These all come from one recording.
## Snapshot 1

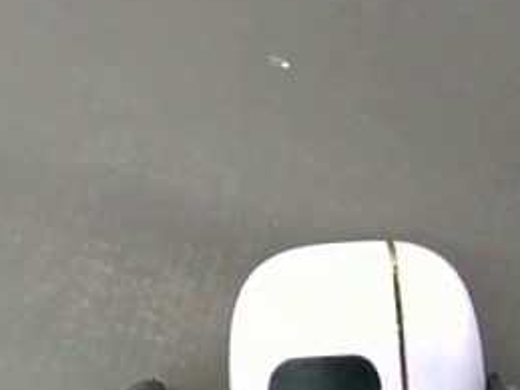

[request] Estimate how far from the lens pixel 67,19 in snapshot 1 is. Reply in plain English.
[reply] The camera is separated from pixel 67,19 in snapshot 1 by 173 mm.
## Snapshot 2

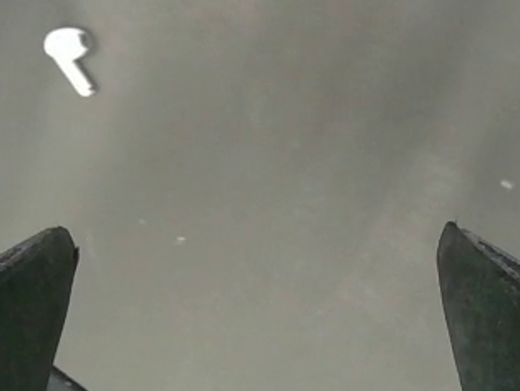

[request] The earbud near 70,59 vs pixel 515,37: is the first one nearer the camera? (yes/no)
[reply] No.
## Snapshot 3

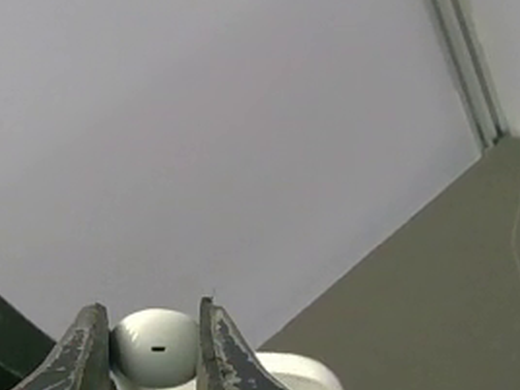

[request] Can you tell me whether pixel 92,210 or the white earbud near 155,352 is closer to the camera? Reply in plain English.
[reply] Of pixel 92,210 and the white earbud near 155,352, the camera is closer to the white earbud near 155,352.
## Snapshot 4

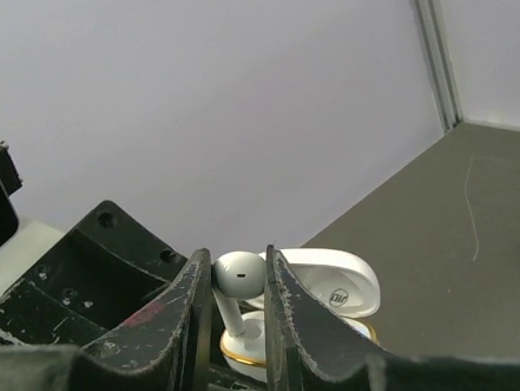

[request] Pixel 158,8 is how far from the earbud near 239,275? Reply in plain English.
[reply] Straight-line distance, the earbud near 239,275 to pixel 158,8: 538 mm.
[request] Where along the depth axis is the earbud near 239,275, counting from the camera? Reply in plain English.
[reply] The earbud near 239,275 lies at roughly 139 mm from the camera.
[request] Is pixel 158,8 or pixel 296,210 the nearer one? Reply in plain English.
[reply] Of pixel 158,8 and pixel 296,210, the lower depth value goes to pixel 158,8.
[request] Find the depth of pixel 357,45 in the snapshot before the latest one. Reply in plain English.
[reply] The picture puts pixel 357,45 in the snapshot before the latest one at a depth of 845 mm.
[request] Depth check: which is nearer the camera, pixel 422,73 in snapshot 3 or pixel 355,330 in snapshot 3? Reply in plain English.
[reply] Looking at pixel 422,73 in snapshot 3 and pixel 355,330 in snapshot 3, what sits nearer the lens is pixel 355,330 in snapshot 3.
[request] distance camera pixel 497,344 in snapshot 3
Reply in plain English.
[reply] Seen from the camera, pixel 497,344 in snapshot 3 lies at a depth of 640 mm.
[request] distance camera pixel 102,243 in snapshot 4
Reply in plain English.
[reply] Pixel 102,243 in snapshot 4 lies at roughly 195 mm from the camera.
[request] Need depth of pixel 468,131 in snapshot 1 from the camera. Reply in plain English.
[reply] Pixel 468,131 in snapshot 1 is at a depth of 161 mm.
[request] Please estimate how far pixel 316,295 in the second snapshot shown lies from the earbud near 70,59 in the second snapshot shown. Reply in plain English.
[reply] Pixel 316,295 in the second snapshot shown and the earbud near 70,59 in the second snapshot shown are 152 mm apart.
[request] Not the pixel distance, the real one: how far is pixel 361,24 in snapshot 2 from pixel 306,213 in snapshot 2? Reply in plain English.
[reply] The real-world distance between pixel 361,24 in snapshot 2 and pixel 306,213 in snapshot 2 is approximately 80 mm.
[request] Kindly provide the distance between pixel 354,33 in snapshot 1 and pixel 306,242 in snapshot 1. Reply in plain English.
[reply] Pixel 354,33 in snapshot 1 and pixel 306,242 in snapshot 1 are 46 mm apart.
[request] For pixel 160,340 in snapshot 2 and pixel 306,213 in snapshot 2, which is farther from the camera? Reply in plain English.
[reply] When pixel 160,340 in snapshot 2 and pixel 306,213 in snapshot 2 are compared by camera distance, the farther is pixel 160,340 in snapshot 2.
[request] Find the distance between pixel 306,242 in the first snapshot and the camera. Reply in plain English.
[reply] The range from the camera to pixel 306,242 in the first snapshot is 155 mm.
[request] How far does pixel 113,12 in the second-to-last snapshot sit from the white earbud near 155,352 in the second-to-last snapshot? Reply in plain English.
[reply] Measured point to point, the white earbud near 155,352 in the second-to-last snapshot and pixel 113,12 in the second-to-last snapshot are 591 mm apart.
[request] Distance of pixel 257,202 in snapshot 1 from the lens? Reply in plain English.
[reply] Pixel 257,202 in snapshot 1 sits 160 mm from the camera.
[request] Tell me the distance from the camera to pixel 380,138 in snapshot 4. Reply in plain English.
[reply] Measured from the camera, pixel 380,138 in snapshot 4 is 829 mm away.
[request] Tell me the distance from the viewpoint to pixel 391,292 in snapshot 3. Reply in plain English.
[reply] Along the camera's viewing axis, pixel 391,292 in snapshot 3 is 758 mm out.
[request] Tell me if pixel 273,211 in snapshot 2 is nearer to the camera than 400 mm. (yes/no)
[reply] Yes.
